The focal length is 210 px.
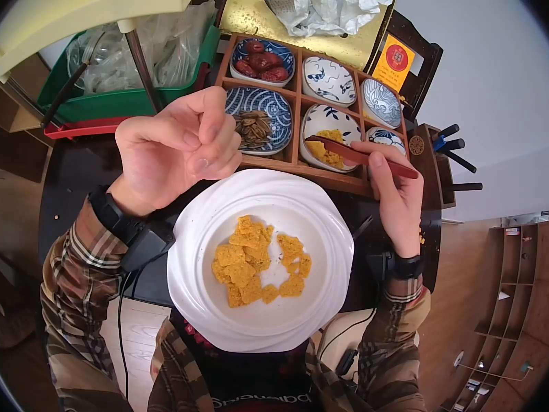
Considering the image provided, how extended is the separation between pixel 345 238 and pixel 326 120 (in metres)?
0.169

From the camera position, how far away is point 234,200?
221 millimetres

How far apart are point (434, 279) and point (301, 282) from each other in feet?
1.233

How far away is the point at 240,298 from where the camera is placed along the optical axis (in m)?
0.231

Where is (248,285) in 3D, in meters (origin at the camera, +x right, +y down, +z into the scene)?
(-0.030, 0.093, 0.236)

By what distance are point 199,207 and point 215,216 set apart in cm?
1.9

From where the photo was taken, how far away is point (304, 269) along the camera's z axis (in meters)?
0.263

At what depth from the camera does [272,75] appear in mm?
242

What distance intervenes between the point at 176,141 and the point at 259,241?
14.5cm

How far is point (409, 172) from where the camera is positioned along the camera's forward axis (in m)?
0.195

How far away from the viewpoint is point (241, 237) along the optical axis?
0.231 metres

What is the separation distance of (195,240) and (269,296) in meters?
0.118

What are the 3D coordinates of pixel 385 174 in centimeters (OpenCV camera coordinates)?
(12.0, -3.4, 20.5)

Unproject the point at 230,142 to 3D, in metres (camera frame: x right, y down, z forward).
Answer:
(-0.036, -0.052, 0.165)

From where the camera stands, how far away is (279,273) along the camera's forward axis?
0.261 m

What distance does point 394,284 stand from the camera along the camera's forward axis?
0.843 feet

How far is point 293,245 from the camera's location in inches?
10.29
